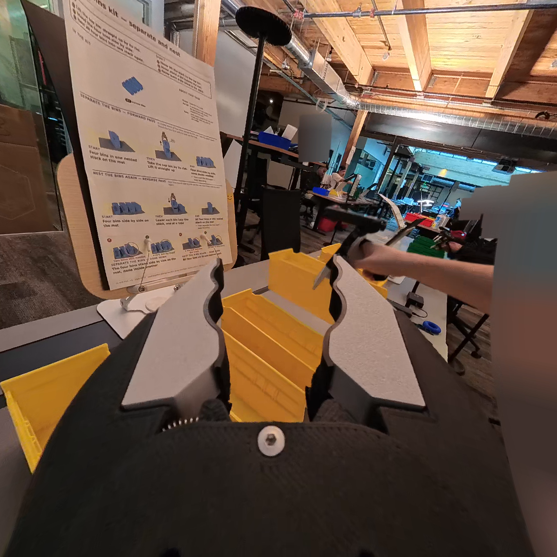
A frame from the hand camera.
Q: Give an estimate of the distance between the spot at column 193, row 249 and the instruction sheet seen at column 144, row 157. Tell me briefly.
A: Best guess: 0.188 meters.
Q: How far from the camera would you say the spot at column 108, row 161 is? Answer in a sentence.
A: The spot at column 108, row 161 sits about 0.370 meters away.
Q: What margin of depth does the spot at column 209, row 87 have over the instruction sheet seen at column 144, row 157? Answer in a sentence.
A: The gap is 0.100 meters.
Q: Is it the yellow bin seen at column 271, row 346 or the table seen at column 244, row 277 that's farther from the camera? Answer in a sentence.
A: I'd go with the table.
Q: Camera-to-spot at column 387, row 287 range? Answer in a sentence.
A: The spot at column 387, row 287 sits about 1.266 meters away.
